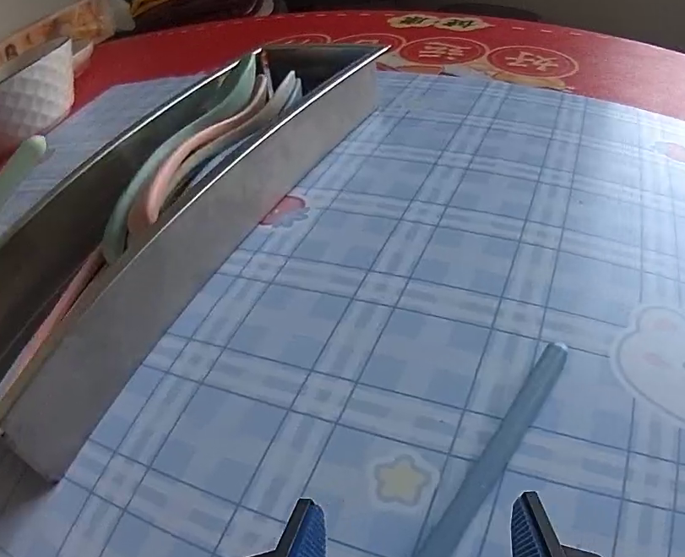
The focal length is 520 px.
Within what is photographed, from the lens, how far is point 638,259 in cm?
18.7

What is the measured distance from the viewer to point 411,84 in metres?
0.34

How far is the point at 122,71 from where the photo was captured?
0.52 m

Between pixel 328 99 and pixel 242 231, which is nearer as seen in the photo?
pixel 242 231

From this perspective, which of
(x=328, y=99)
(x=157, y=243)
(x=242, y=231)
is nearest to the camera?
(x=157, y=243)

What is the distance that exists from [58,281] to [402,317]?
0.552 feet

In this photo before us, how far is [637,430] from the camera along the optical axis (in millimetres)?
132

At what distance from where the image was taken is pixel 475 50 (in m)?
0.40

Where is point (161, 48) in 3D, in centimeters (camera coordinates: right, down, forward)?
(-22.2, -28.6, 56.6)

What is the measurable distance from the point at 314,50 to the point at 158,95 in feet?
0.58

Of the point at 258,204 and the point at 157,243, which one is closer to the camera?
the point at 157,243

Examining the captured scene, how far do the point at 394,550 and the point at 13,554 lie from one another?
127mm

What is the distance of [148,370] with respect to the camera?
0.588 feet

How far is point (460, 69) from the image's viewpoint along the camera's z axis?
1.190 ft

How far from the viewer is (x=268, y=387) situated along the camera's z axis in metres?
0.17

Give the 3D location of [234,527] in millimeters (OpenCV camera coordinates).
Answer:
(-31, 66, 130)

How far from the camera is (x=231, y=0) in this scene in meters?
0.78

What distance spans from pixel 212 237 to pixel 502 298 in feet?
0.37

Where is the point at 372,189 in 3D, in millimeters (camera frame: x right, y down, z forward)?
(13, -42, 243)

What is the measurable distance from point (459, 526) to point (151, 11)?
2.889 ft

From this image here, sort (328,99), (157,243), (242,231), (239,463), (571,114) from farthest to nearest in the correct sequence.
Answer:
1. (571,114)
2. (328,99)
3. (242,231)
4. (157,243)
5. (239,463)

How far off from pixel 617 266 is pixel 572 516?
10.8cm
